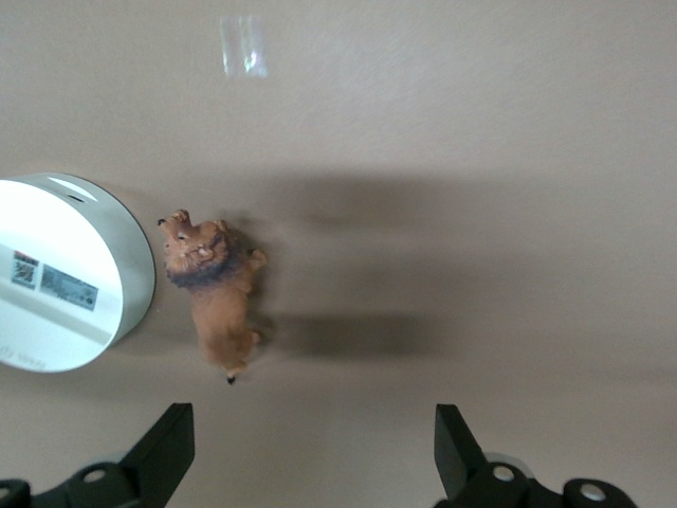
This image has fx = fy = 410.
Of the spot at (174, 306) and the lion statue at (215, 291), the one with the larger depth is the spot at (174, 306).
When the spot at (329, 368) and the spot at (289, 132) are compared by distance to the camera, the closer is the spot at (289, 132).
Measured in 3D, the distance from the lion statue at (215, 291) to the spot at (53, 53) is 6.6 inches.
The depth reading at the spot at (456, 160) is 9.1 inches.
